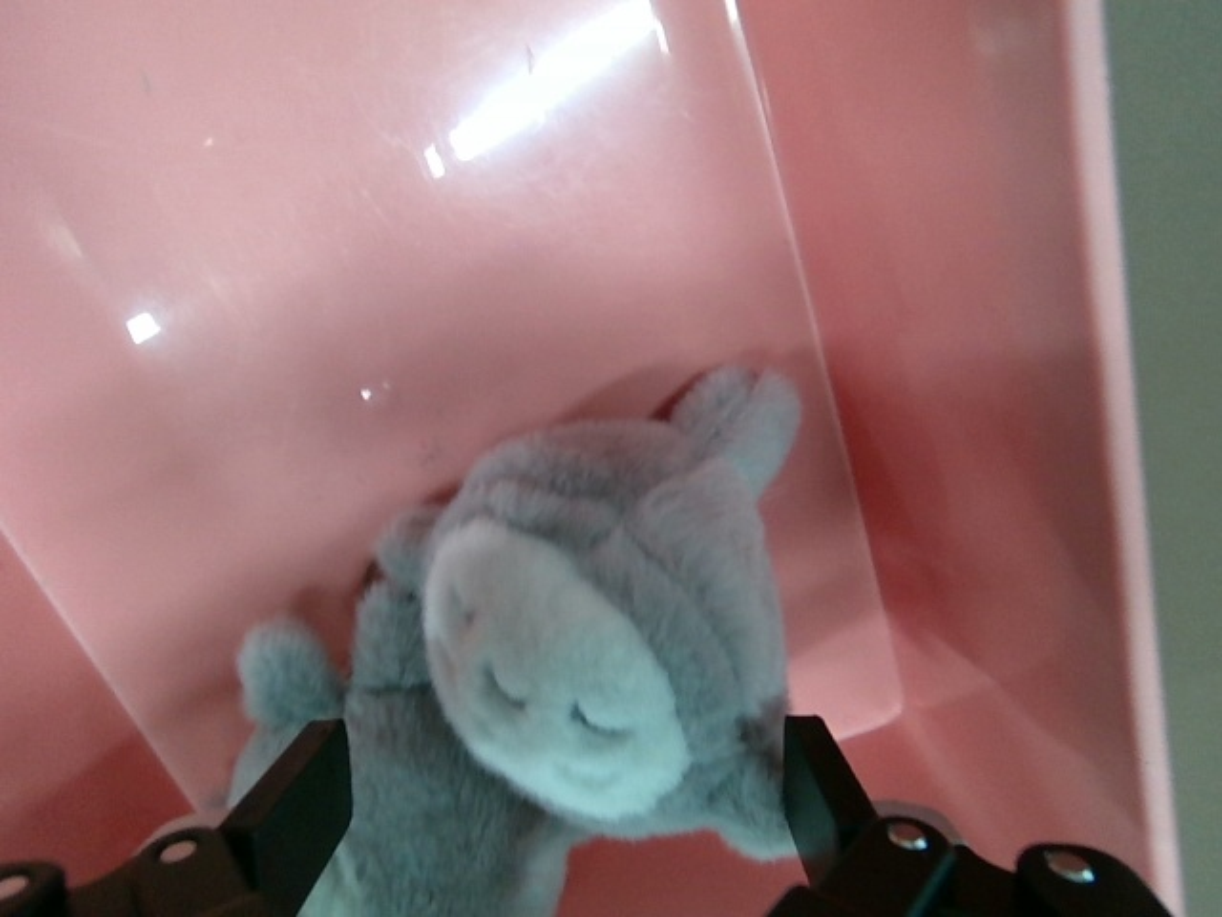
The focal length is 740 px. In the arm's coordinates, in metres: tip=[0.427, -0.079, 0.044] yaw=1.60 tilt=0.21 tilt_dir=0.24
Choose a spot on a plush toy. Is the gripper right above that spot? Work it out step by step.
Plush toy: at (592, 633)
Where the gripper would land: (566, 730)
Offset right in the image ~ 0.006 m
Offset up in the image ~ 0.037 m
Image right, in the arm's axes = (cos(yaw), sin(yaw)) = (cos(1.60), sin(1.60)) = (-0.029, 1.000)
Image up, in the arm's axes = (-sin(yaw), cos(yaw)) = (-1.000, -0.029)
Move = offset right * image right + offset up * image up = 0.006 * (-0.029, 1.000) + 0.037 * (-1.000, -0.029) = (-0.037, 0.005) m
New position = tip + move = (0.427, -0.079) + (-0.037, 0.005) = (0.390, -0.074) m
Length of the move = sqrt((-0.037)**2 + 0.005**2) = 0.037 m
Lined up (within 0.02 m)? 0.037 >= 0.02, so no
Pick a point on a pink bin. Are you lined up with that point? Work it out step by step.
Pink bin: at (953, 287)
Where the gripper would land: (566, 730)
Offset right in the image ~ 0.067 m
Offset up in the image ~ 0.097 m
Image right, in the arm's axes = (cos(yaw), sin(yaw)) = (cos(1.60), sin(1.60)) = (-0.029, 1.000)
Image up, in the arm's axes = (-sin(yaw), cos(yaw)) = (-1.000, -0.029)
Move = offset right * image right + offset up * image up = 0.067 * (-0.029, 1.000) + 0.097 * (-1.000, -0.029) = (-0.099, 0.064) m
New position = tip + move = (0.427, -0.079) + (-0.099, 0.064) = (0.328, -0.015) m
Length of the move = sqrt((-0.099)**2 + 0.064**2) = 0.118 m
Lined up (within 0.02 m)? 0.118 >= 0.02, so no
